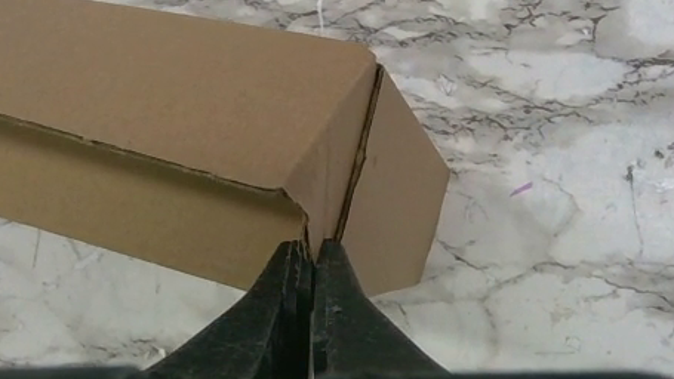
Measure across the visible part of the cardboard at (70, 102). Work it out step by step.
Physical size ~ 6.8 cm
Edge pixels: (50, 229), (87, 2)
Apparent size = sqrt((87 - 50)**2 + (229 - 2)**2) = 230 px
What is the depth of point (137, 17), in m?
0.186
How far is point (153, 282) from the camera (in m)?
0.361
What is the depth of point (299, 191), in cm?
14.7
